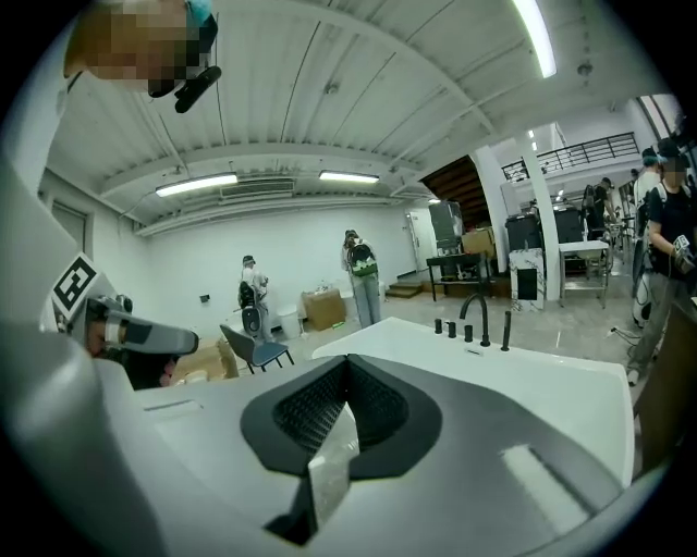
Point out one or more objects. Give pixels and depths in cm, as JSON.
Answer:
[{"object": "faucet", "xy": [485, 326], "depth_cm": 64.1}]

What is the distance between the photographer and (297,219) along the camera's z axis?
348.9 cm

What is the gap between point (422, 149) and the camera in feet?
8.02

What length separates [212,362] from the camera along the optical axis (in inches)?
41.88

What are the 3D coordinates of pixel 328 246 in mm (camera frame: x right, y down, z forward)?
(-448, -674, 3795)

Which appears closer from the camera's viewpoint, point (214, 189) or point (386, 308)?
point (214, 189)

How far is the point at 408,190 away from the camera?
13.393 feet

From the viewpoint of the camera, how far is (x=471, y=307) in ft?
7.49

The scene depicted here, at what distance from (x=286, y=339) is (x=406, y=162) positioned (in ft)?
13.45

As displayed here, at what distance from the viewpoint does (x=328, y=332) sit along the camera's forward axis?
275.9 centimetres

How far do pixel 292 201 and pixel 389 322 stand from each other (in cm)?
282.8

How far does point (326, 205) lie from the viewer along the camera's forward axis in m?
3.63

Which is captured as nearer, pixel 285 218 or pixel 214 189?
pixel 214 189

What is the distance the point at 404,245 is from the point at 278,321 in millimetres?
4104

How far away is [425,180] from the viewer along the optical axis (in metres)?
3.45

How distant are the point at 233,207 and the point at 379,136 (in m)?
2.70

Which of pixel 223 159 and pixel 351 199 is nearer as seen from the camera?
pixel 223 159

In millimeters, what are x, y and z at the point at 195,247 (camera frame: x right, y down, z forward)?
(-2994, -545, 2532)
